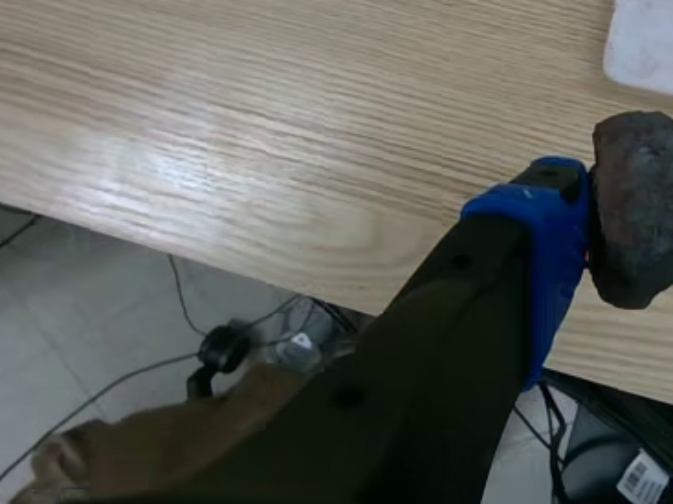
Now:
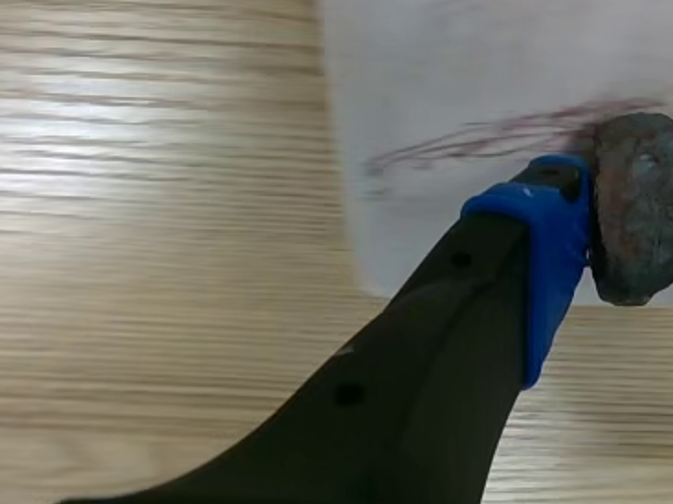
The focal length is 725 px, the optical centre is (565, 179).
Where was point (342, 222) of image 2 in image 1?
[592, 38]
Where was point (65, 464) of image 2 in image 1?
[306, 221]
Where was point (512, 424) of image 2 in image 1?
hidden
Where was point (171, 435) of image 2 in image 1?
[396, 210]
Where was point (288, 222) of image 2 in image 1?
[554, 31]
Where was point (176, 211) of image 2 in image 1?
[479, 8]
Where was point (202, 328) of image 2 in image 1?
[458, 112]
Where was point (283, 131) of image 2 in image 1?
out of view
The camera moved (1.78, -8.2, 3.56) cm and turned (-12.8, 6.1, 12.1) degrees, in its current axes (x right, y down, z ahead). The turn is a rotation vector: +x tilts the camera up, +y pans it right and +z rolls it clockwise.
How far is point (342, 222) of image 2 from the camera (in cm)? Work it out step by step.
Match in image 1: (592, 38)
Lens distortion: small
Without the rotation = (592, 38) rotated by (12.8, -6.1, -12.1) degrees = (464, -135)
Disparity in y = -135 − 222 = -357 px
Pixels from centre = -135 − 179 = -314 px
Depth = (focal length × move down − pixels from centre × move ahead) / disparity = (725 × (-8.2) − (-314) × 3.56) / (-357) = (-5945 − (-1117.84)) / (-357) = -4827.16 / (-357) = 13.5 cm
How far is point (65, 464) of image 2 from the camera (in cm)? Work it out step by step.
Match in image 1: (306, 221)
Lens distortion: too large to triangulate
Depth by eye ≈ 16.6 cm
